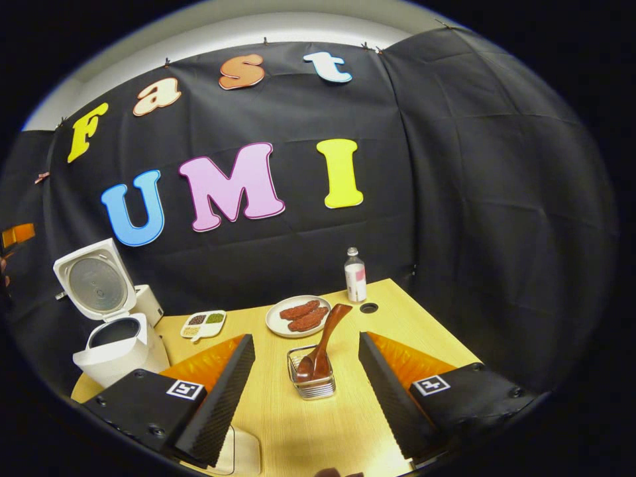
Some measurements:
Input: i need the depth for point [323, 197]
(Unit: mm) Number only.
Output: 789
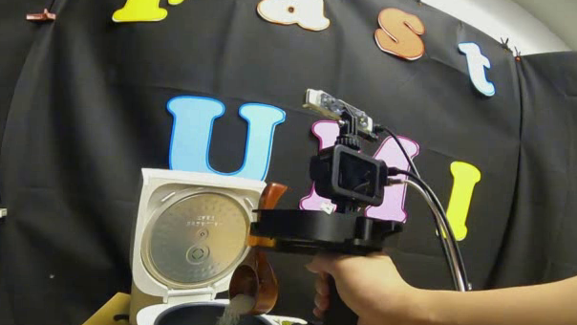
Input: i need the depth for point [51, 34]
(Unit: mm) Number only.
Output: 698
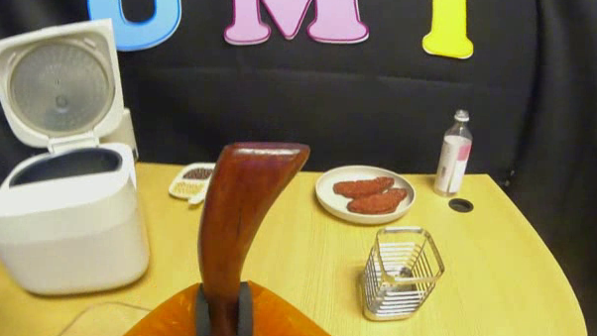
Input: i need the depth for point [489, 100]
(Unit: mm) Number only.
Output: 792
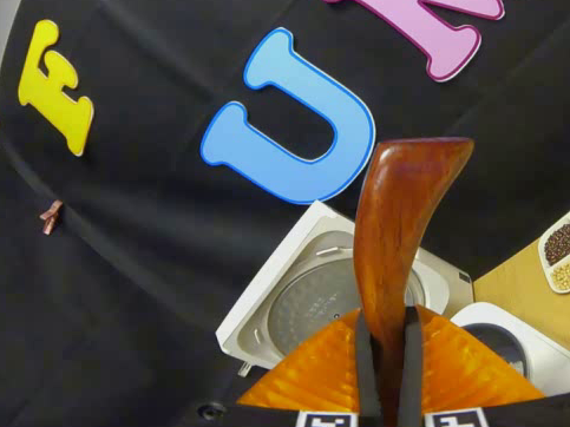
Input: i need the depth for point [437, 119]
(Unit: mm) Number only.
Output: 604
